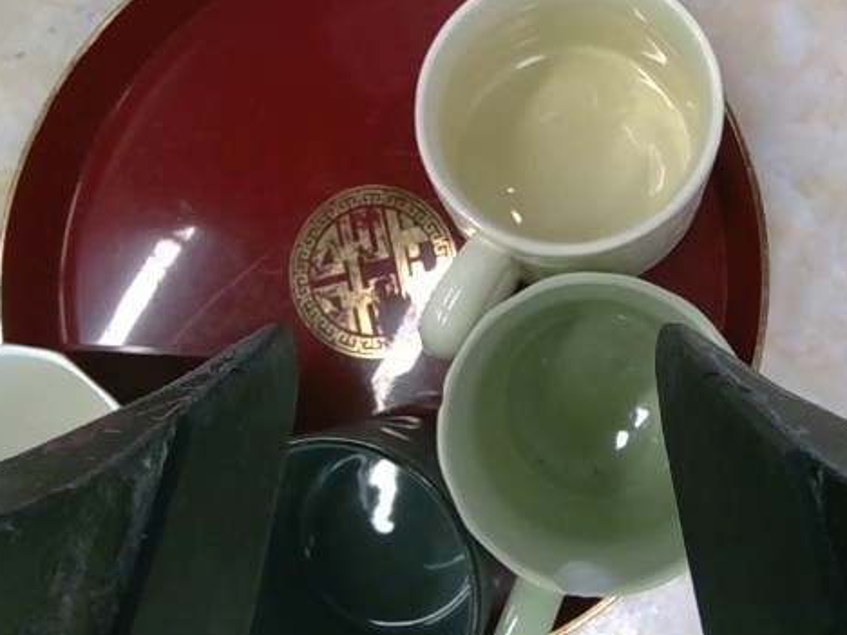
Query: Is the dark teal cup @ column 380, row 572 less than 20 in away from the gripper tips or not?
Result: Yes.
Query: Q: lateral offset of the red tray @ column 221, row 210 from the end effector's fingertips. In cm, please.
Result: left: 11.3
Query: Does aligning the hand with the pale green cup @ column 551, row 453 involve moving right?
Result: Yes.
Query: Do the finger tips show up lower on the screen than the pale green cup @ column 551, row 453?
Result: No.
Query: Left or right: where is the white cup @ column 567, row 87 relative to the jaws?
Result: right
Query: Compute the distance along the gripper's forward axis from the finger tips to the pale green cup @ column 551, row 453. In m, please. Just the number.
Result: 0.029
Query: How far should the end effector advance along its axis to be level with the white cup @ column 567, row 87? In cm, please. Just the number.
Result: 17.0
